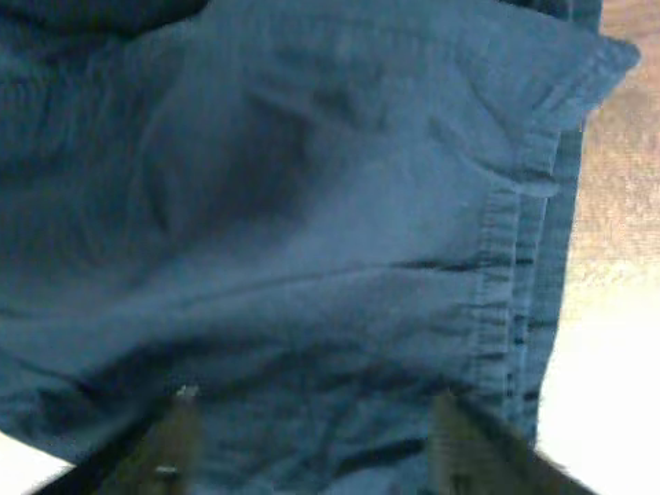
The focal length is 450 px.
Tell me the distance from the camera to the stitched hem at (524,275). (in cm) Reply in plain English. Answer: Looks like 20.1 centimetres.
How far is point (508,303) from me, looking through this camera, in cm? Reply in plain English. Answer: I'd say 20.2 centimetres.
What's the range from the camera to point (285,403), in cm? Reply in plain English. Answer: It's 22.9 centimetres away.
From point (620,113), how far is the stitched hem at (524,275), in cm? Reply in plain English. Answer: The distance is about 7.8 centimetres.
Determine the distance from point (508,303) to point (462,333). (in cm) Reply in plain English. Answer: Roughly 2.4 centimetres.
distance from camera to point (620,113), in cm? Reply in plain English. Answer: Roughly 19.0 centimetres.
Can you tell me which is farther away, point (195,217) or point (620,173)? Reply in plain English. Answer: I'd go with point (195,217).
